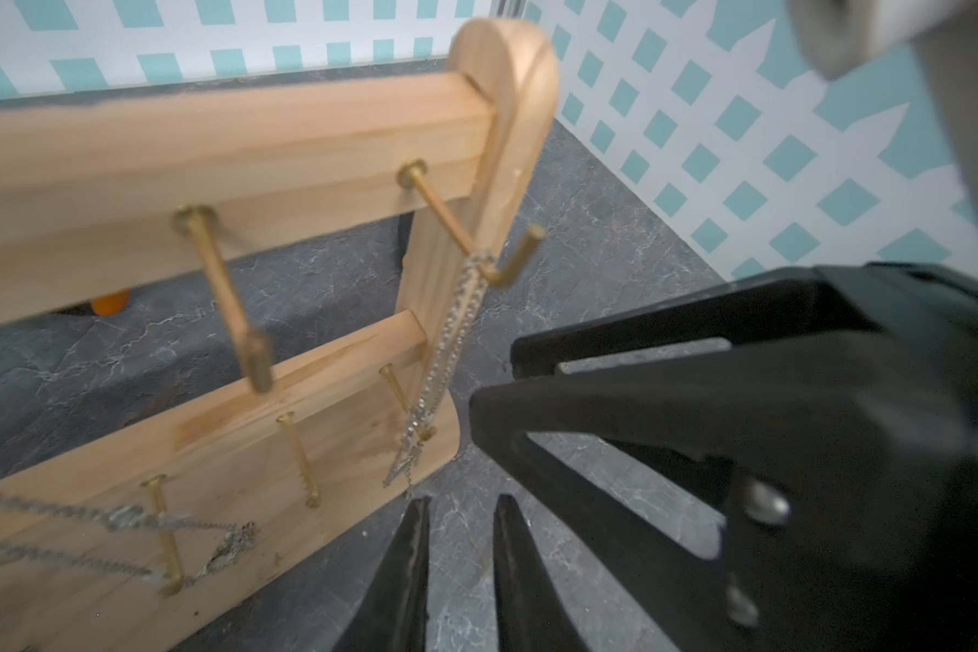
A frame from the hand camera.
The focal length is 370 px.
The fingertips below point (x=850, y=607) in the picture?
No.
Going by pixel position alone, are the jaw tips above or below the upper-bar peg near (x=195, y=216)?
The jaw tips appear below the upper-bar peg near (x=195, y=216) in the photo.
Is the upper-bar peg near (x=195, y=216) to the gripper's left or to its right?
Left, I think.
